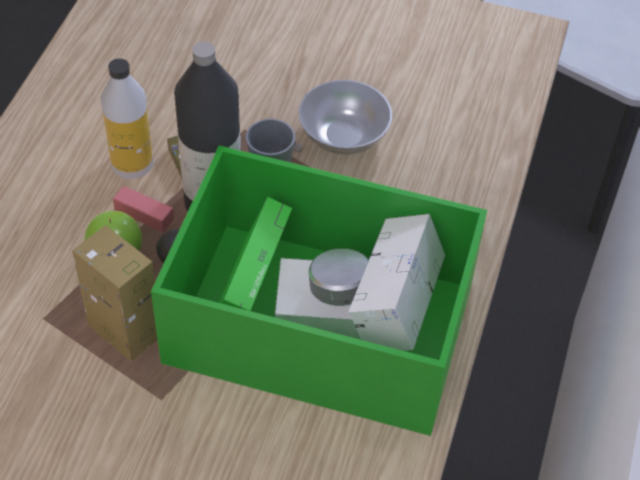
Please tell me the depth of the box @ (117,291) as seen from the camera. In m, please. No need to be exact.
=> The z-distance from the camera to the box @ (117,291) is 1.6 m.
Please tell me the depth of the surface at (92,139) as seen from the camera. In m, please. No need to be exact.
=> The z-distance from the camera to the surface at (92,139) is 1.9 m.
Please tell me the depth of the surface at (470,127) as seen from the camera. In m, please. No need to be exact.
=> The z-distance from the camera to the surface at (470,127) is 2.0 m.
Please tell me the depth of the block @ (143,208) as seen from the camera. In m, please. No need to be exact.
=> The z-distance from the camera to the block @ (143,208) is 1.8 m.
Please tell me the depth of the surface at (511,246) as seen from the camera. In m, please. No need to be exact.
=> The z-distance from the camera to the surface at (511,246) is 2.9 m.
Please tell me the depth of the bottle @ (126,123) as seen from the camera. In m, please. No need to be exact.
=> The z-distance from the camera to the bottle @ (126,123) is 1.8 m.
